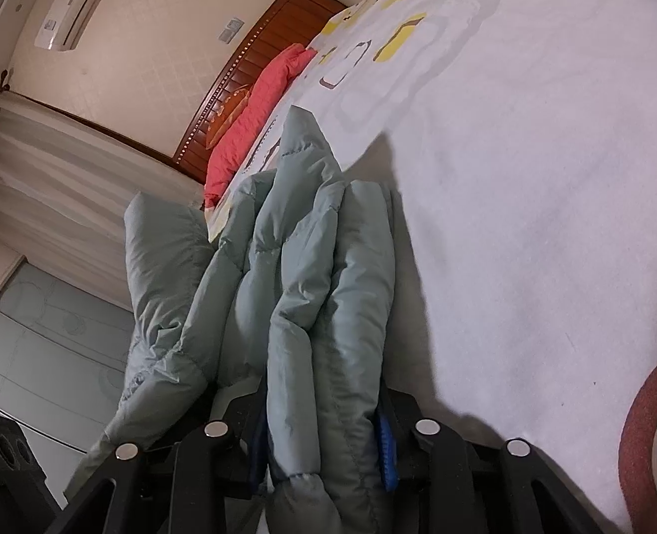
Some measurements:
At what distance from the camera does the sheet located at <544, 219> appear? It may not be in the frame, in which case answer can't see it. -> 0.081 meters
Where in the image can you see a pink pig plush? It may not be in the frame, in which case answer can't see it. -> can't see it
Less than 0.2 meters between the lens and the jacket located at <320, 284>? It may not be in the frame, in which case answer can't see it. -> yep
